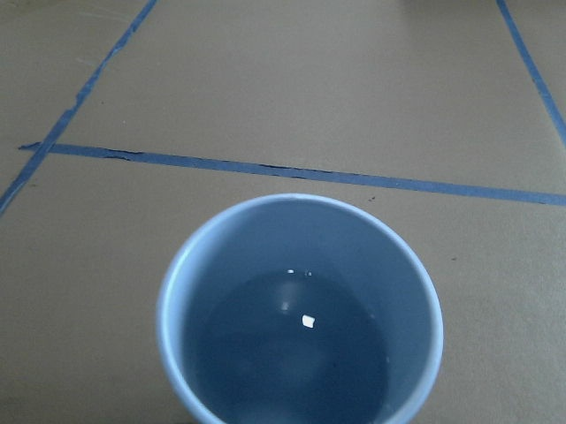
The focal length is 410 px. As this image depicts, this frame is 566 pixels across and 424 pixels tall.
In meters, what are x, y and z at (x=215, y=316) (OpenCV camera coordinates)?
(-0.028, 0.043, 0.166)

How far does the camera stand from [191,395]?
106mm

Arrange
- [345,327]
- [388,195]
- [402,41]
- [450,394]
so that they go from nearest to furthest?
[345,327], [450,394], [388,195], [402,41]

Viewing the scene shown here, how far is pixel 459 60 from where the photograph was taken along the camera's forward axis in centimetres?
40.1

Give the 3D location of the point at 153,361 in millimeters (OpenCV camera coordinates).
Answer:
(-66, 76, 206)

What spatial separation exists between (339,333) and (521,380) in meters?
0.103

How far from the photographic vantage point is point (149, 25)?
42.5 cm

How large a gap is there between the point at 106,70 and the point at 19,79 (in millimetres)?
74

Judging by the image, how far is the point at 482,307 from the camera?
0.760ft

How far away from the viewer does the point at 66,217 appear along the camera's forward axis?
0.262m

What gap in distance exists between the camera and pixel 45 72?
36.6 centimetres

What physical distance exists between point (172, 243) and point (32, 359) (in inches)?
3.64

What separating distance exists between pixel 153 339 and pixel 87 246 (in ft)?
0.252

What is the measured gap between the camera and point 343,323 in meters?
0.179

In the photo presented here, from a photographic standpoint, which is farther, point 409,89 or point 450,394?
point 409,89

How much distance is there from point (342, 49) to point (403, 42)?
0.066 metres

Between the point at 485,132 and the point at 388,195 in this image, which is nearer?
the point at 388,195

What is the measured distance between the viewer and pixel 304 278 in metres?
0.172

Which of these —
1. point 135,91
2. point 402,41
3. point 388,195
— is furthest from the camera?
point 402,41

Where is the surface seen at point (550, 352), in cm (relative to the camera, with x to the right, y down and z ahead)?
(14.1, 7.5, 21.6)

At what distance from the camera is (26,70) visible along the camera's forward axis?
0.367 m

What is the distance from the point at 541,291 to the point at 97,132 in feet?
1.063
